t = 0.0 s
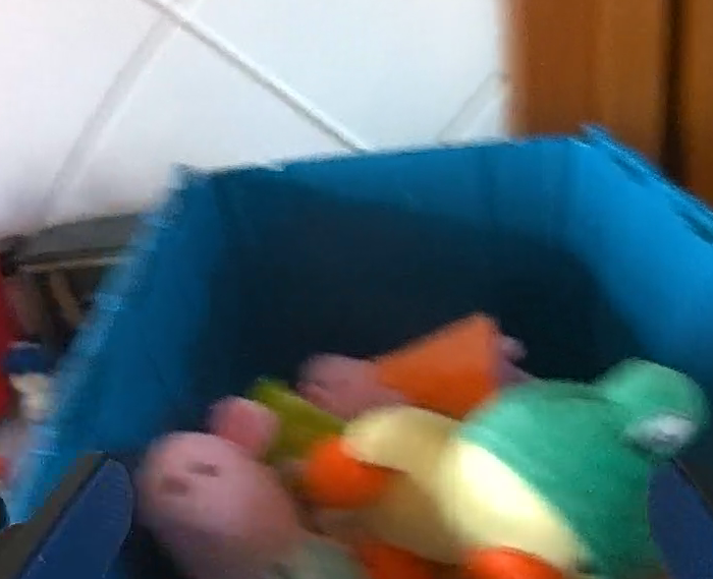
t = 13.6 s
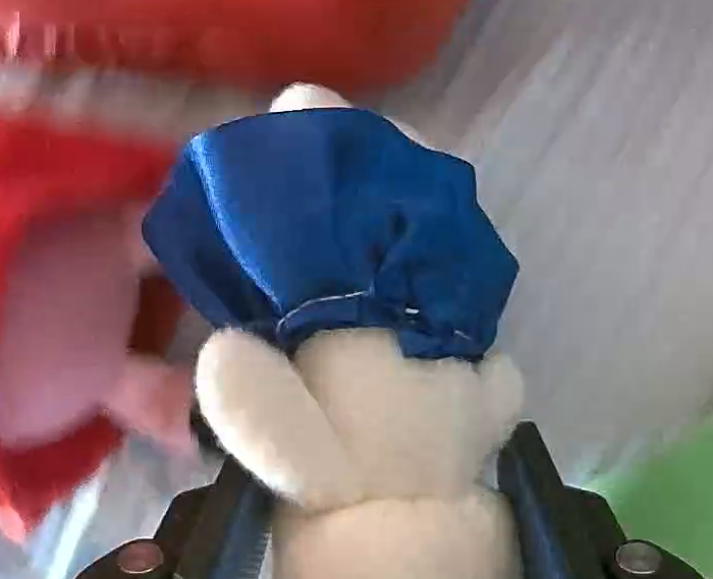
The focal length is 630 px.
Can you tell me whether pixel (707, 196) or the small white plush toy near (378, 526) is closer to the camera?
The small white plush toy near (378, 526)
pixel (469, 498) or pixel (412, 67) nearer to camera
Pixel (469, 498)
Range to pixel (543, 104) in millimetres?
153 millimeters
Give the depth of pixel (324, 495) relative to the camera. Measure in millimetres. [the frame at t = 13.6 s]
81 millimeters
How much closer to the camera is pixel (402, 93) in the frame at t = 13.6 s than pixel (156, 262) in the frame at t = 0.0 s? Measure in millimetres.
247 millimeters
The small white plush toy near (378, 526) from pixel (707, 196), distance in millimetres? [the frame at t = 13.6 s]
112 millimeters
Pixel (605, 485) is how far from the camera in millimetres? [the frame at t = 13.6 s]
112 millimeters
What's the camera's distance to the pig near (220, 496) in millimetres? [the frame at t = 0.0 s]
252 millimeters
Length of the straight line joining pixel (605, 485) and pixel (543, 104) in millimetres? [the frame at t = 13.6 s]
96 millimeters
